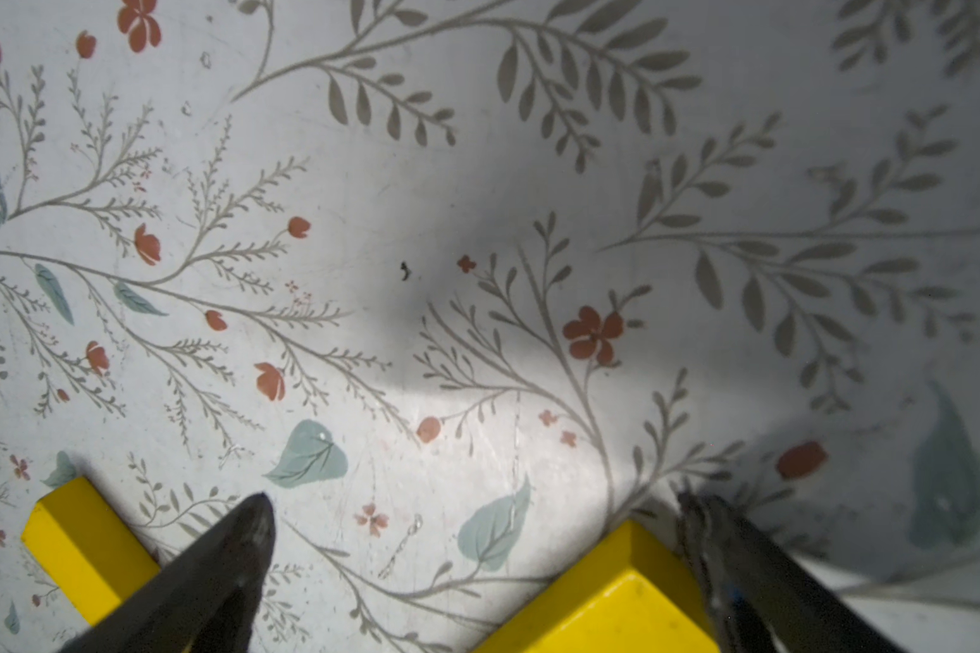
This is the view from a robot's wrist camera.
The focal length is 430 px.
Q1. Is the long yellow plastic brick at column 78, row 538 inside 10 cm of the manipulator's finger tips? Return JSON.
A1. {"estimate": false}

